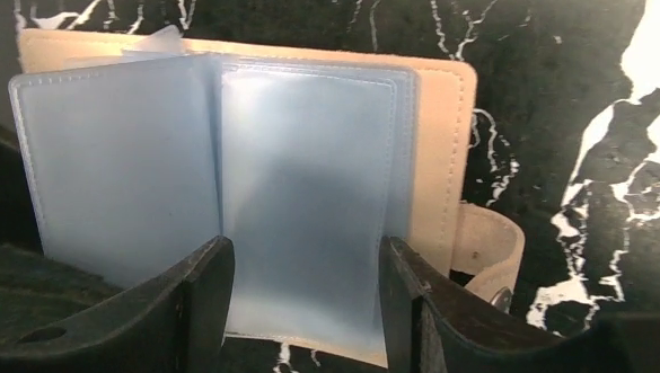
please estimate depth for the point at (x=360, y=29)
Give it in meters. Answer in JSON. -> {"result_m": 0.141}
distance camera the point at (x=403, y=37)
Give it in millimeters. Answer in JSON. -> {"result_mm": 137}
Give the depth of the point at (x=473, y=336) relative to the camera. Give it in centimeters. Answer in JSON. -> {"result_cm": 7.0}
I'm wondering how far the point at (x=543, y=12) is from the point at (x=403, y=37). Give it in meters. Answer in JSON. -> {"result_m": 0.036}
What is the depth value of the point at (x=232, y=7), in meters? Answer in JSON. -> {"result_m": 0.153}
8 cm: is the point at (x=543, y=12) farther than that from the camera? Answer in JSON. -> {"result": true}
